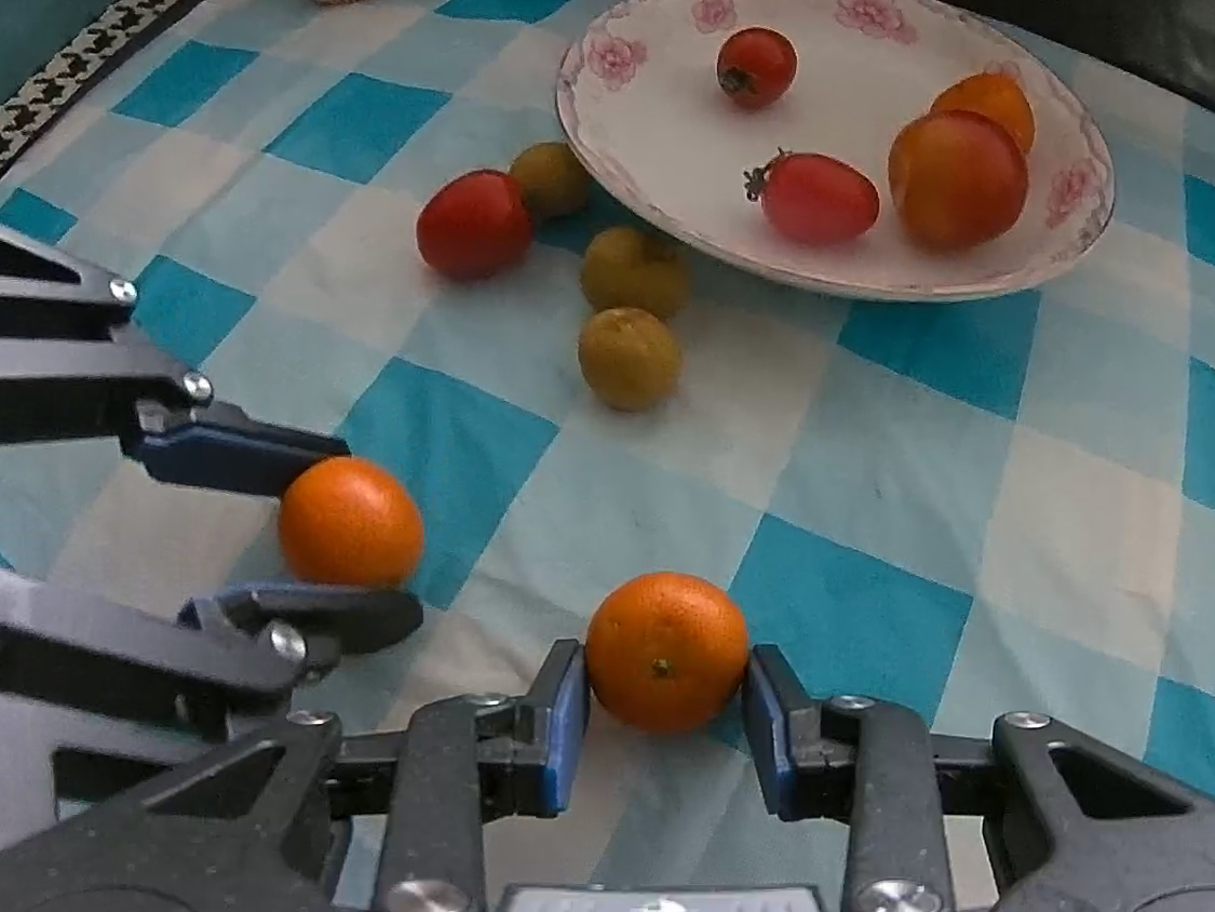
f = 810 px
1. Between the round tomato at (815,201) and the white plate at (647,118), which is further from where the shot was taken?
The white plate is further.
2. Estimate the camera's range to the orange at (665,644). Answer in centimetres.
Maybe 13.2 cm.
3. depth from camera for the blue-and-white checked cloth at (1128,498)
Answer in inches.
Looks like 7.7 in.
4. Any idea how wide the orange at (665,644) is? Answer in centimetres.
Looks like 2.8 cm.
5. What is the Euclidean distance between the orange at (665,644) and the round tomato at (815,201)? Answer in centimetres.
Straight line: 14.0 cm.
